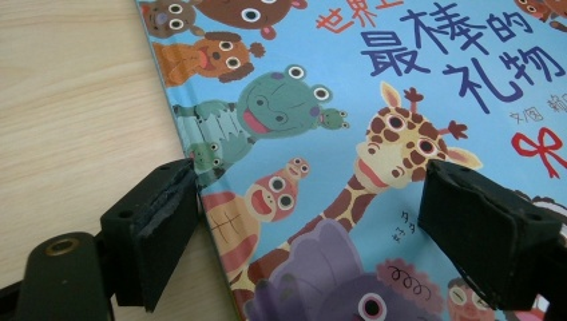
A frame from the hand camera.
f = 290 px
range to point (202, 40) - 12.0 centimeters
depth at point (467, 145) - 11.3 centimeters
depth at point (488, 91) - 13.2 centimeters
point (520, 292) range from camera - 6.3 centimeters
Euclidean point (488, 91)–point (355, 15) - 7.3 centimeters
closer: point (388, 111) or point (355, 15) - point (388, 111)
